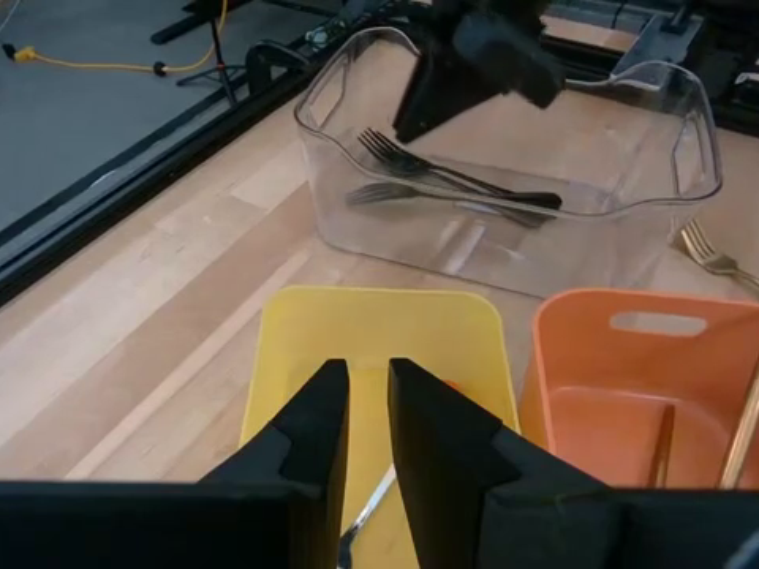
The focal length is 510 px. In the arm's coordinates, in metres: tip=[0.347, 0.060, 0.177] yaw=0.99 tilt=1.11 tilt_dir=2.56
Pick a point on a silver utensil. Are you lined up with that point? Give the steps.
Silver utensil: pixel (367, 511)
Spot straight below the gripper: below the image
Error right in the image ≈ 0.015 m
Error up in the image ≈ 0.039 m
Image right, in the arm's axes = (cos(yaw), sin(yaw)) = (cos(0.99), sin(0.99)) = (0.549, 0.836)
Image up, in the arm's axes = (-sin(yaw), cos(yaw)) = (-0.836, 0.549)
Move = error right × image right + error up × image up = 0.015 × (0.549, 0.836) + 0.039 × (-0.836, 0.549) = (-0.024, 0.034) m
New position = tip + move = (0.347, 0.060) + (-0.024, 0.034) = (0.323, 0.094) m
Distance to move = √((-0.024)² + 0.034²) = 0.042 m
Lined up (within 0.02 m)? 0.042 ≥ 0.02, so no
